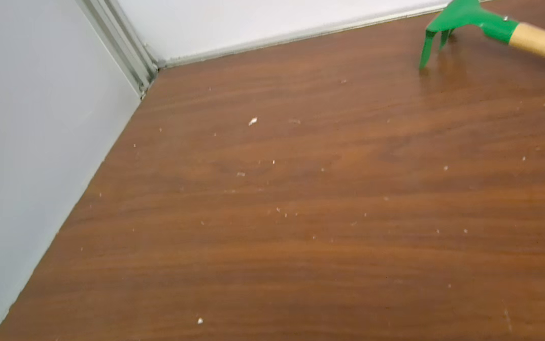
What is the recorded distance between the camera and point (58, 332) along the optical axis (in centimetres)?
25.2

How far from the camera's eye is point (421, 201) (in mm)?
217

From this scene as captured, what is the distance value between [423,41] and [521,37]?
93 millimetres

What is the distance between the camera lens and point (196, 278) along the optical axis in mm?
241

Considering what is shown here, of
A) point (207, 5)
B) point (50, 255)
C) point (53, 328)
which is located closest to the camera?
point (53, 328)

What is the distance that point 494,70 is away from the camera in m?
0.271

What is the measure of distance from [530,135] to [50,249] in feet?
1.259

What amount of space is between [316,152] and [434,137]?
91 millimetres

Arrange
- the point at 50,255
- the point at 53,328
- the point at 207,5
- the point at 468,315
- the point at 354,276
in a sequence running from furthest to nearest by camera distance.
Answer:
1. the point at 207,5
2. the point at 50,255
3. the point at 53,328
4. the point at 354,276
5. the point at 468,315

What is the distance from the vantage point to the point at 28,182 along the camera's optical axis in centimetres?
36.3

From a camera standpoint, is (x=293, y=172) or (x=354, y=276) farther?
(x=293, y=172)

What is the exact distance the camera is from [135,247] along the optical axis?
27.8cm

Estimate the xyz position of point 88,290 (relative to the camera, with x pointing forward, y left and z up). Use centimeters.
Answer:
(26.7, 13.2, -8.1)

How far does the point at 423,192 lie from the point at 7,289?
362 mm

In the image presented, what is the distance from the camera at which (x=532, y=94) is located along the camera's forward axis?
0.242m

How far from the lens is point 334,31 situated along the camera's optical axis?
16.10 inches

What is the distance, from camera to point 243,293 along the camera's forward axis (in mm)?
221

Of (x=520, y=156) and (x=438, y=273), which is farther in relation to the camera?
(x=520, y=156)

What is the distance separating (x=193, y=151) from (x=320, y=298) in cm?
18.7

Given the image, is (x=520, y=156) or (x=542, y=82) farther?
(x=542, y=82)

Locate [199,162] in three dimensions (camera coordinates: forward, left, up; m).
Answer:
(0.317, 0.064, 0.006)

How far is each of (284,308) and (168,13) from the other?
422 millimetres

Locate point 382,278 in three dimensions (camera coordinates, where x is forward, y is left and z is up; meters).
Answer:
(0.195, -0.065, -0.058)
